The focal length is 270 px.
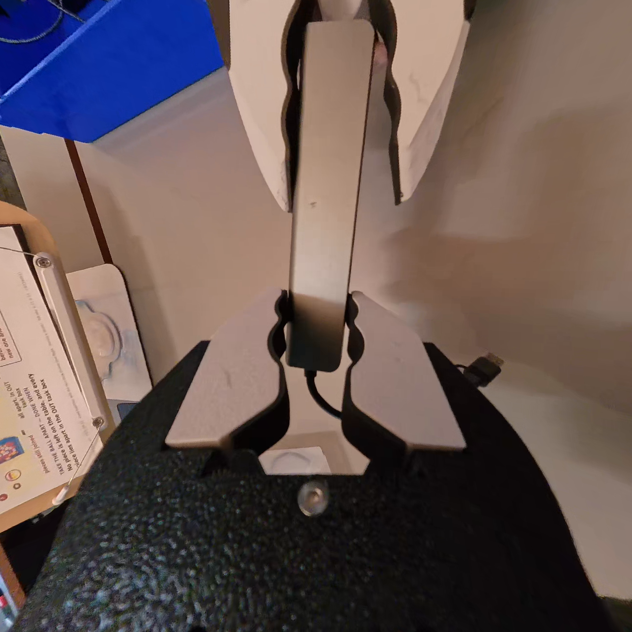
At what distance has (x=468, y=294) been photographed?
0.23 meters

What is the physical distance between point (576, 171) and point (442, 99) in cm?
17.7

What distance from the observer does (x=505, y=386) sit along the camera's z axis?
0.785ft

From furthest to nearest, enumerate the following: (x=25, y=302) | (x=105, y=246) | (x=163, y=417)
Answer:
(x=105, y=246), (x=25, y=302), (x=163, y=417)

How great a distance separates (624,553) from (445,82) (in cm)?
39.0

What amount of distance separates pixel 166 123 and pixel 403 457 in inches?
16.42

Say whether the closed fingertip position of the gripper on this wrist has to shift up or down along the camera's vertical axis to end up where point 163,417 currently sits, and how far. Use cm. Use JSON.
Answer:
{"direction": "down", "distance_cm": 3.6}

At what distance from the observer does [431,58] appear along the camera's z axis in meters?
0.09

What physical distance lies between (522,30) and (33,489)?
601 millimetres

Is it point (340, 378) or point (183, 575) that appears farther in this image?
point (340, 378)

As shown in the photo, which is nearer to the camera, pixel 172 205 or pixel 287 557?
pixel 287 557

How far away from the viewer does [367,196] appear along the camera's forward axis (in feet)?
0.82

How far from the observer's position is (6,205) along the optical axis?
0.29 m

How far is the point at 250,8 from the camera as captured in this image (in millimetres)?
96

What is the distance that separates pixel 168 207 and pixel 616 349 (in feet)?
1.56

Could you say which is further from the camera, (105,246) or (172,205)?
(105,246)

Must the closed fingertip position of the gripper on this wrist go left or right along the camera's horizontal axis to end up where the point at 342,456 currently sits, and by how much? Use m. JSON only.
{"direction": "right", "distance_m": 0.033}

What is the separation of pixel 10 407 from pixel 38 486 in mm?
90

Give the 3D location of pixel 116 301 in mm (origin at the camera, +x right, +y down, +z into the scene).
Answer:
(-311, -23, 413)

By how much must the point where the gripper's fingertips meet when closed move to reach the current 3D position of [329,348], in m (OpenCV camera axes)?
(0.007, 0.026, -0.019)

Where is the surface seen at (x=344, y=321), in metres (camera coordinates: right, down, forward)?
(0.013, 0.002, 0.121)

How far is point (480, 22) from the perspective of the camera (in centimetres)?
19.6

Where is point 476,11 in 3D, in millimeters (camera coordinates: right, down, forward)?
(118, -225, 196)

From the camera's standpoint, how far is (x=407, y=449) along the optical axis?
0.06 m

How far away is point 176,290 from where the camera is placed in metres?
0.37

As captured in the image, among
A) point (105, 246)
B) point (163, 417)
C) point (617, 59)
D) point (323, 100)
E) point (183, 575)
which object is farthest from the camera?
point (105, 246)

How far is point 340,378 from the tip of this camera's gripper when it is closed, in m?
0.18
